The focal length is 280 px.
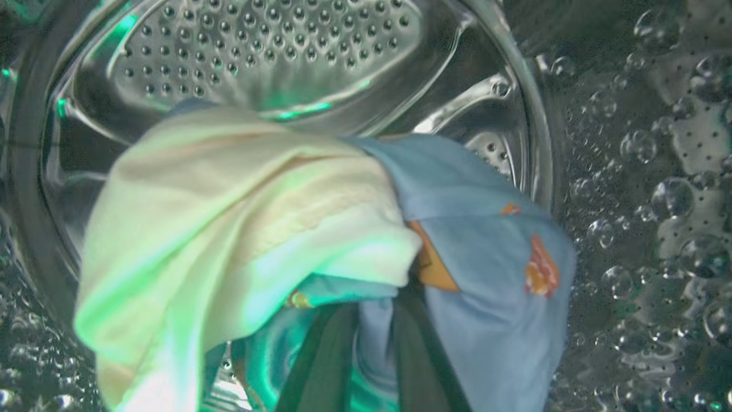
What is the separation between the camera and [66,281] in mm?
236

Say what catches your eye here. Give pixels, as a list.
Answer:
- clothes (257, 217)
